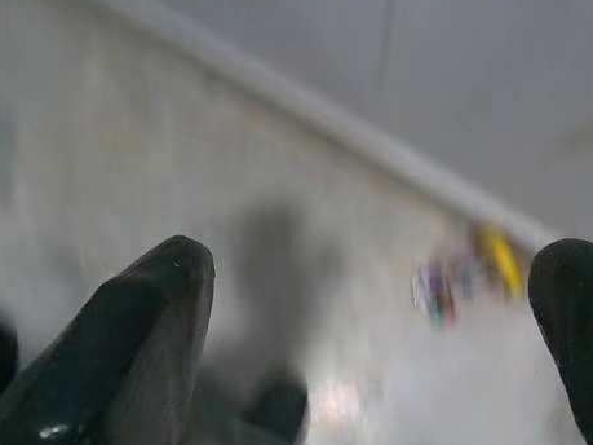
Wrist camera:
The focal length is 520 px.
| pixel [226, 225] z distance from camera | 25.5 inches |
| far object pixel [60, 238] vs pixel [411, 101] | Pixel [60, 238] |
| depth margin pixel [398, 239] over pixel [163, 269] | 21.8 inches |
| sensor-to-pixel [344, 264] distance | 25.3 inches |
| pixel [203, 170] depth estimate | 25.8 inches |
| measured distance pixel [411, 101] to pixel [398, 239] | 6.7 inches |
| estimated 3D distance, pixel [60, 238] to pixel [163, 269] | 25.2 inches |
